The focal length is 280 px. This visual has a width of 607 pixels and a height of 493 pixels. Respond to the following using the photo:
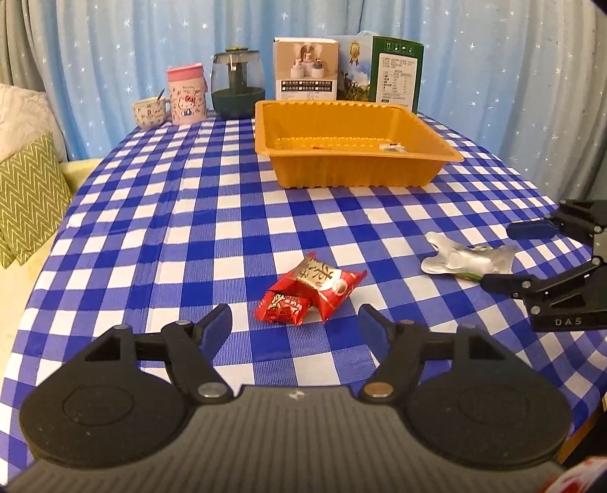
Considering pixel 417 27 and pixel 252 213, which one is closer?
pixel 252 213

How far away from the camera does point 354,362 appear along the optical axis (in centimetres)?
18.6

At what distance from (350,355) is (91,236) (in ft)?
1.029

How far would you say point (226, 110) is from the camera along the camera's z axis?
1.910 ft

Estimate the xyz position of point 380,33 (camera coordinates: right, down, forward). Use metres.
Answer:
(0.250, -0.612, 0.648)

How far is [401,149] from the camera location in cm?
41.2

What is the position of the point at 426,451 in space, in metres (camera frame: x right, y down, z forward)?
(0.025, 0.040, 0.039)

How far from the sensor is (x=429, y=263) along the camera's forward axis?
9.65 inches

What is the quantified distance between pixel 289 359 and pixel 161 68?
39.29 inches

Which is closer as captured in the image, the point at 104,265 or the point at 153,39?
the point at 104,265

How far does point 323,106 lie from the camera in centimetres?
44.8

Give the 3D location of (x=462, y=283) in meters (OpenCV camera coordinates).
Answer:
(0.162, 0.042, 0.240)

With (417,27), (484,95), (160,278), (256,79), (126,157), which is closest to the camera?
(160,278)

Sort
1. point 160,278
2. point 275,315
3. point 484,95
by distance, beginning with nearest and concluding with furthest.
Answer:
point 275,315
point 160,278
point 484,95

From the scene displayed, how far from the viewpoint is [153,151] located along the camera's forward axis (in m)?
0.460

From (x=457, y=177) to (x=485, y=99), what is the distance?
0.662 metres

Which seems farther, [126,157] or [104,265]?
[126,157]

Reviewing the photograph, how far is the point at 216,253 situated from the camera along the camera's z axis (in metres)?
0.267

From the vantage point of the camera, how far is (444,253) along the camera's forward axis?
0.240 metres

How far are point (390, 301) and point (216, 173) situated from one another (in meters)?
0.292

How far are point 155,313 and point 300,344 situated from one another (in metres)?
0.122

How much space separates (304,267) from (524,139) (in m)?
1.130

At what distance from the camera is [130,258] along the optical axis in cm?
25.7
